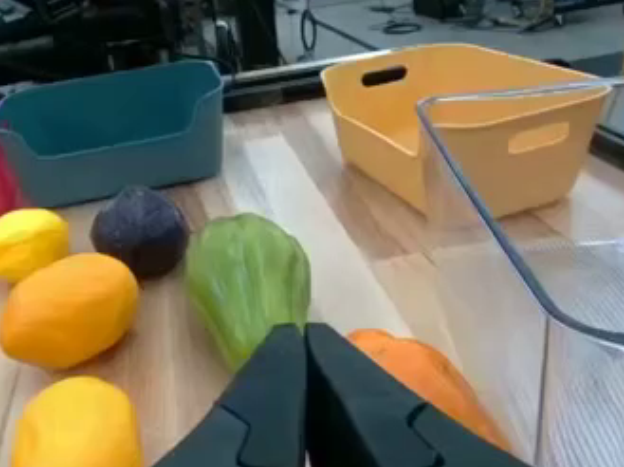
(1) Going to the yellow fruit @ (76,428) and then back again, does the gripper move rightward first, in the camera's view?
a) yes
b) no
Solution: b
(2) Reading the image from its top edge downward, does the green squash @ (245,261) come after the yellow fruit @ (76,428)?
a) yes
b) no
Solution: b
(3) Which horizontal direction in the camera image points from the yellow fruit @ (76,428) toward the green squash: left or right?
a) left
b) right
Solution: b
(4) The orange basket @ (514,137) would vanish from the frame earliest under a pan in which direction, right or left?
a) left
b) right
Solution: a
(5) Would the test x > width / 2 evaluate to true for the orange basket @ (514,137)?
a) yes
b) no
Solution: a
